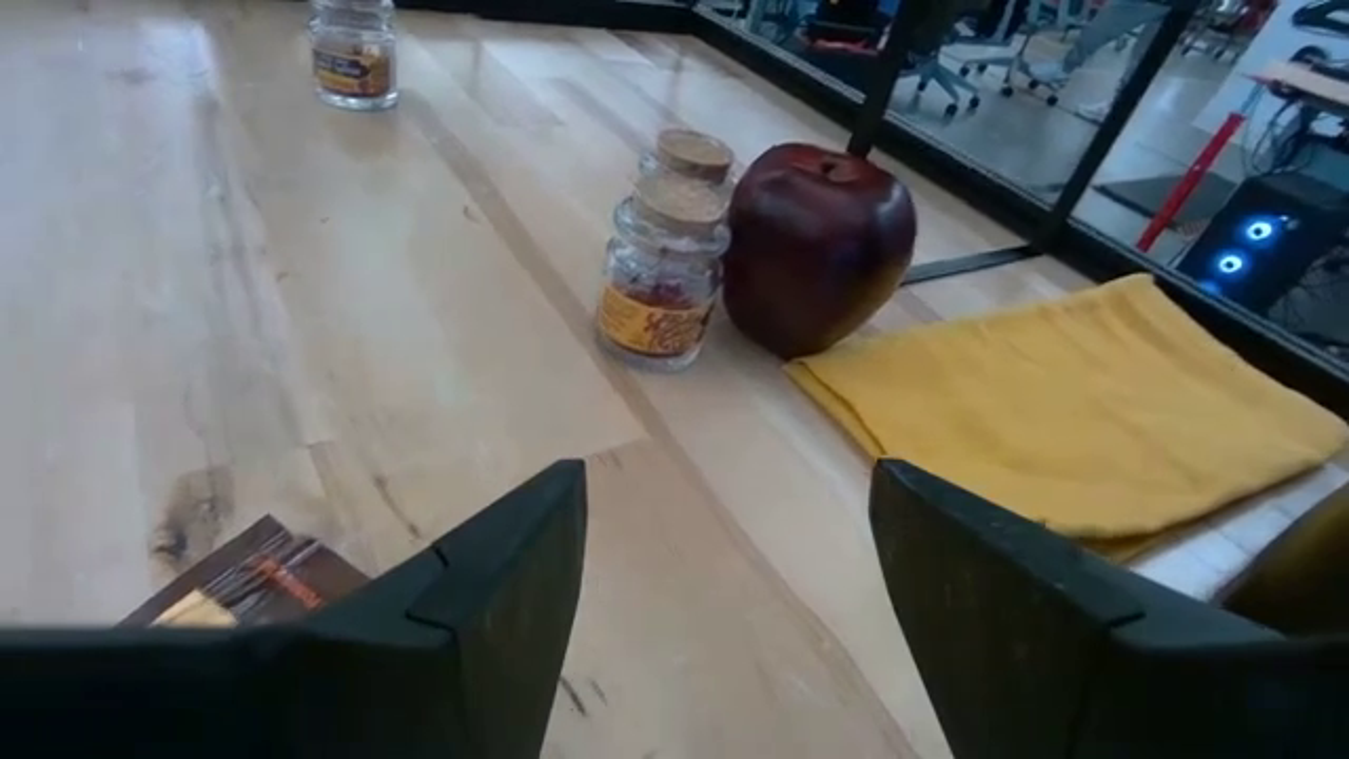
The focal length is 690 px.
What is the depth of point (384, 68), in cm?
35.9
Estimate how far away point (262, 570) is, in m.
0.135
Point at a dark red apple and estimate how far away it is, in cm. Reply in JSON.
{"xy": [823, 207], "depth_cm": 22.4}
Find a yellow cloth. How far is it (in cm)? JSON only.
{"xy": [1076, 403], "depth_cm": 27.6}
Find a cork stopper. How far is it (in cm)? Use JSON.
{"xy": [696, 154], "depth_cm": 25.2}
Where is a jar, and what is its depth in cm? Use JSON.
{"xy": [353, 43], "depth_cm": 34.4}
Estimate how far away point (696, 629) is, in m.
0.170
